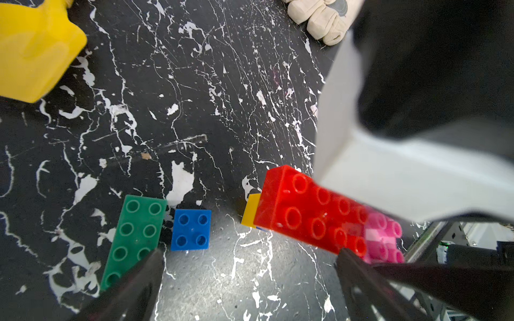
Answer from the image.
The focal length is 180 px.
What's the spacing between the jaw tips and the pink brick @ (384, 238)? Report lengths in m. Answer: Around 0.080m to the pink brick @ (384, 238).
depth from camera for the loose green brick @ (133, 233)
Report lengths in m. Answer: 0.139m, roughly.
Looking at the image, how far left or right of the fingertips is the loose green brick @ (133, 233)? Report lengths in m. Answer: My estimate is 0.091m to the left.
Where does the loose blue brick @ (192, 230) sit laterally compared with the fingertips? Report lengths in m. Answer: Approximately 0.051m to the left.
